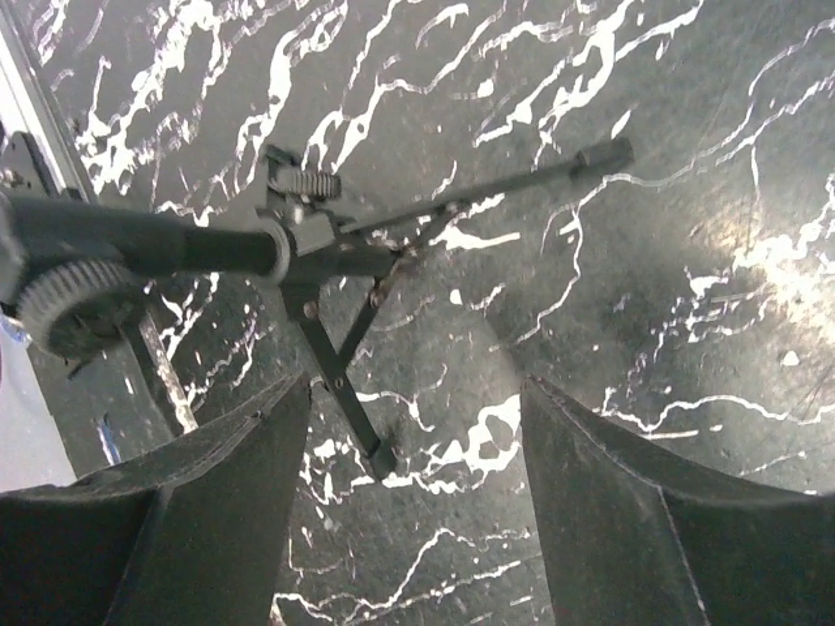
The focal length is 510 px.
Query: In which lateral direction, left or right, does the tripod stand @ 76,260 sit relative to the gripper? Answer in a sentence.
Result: To bring the tool in line with the tripod stand @ 76,260, nudge it left.
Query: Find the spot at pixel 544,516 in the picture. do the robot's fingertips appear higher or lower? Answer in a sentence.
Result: The robot's fingertips are higher in the picture.
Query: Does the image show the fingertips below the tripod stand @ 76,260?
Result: Yes.
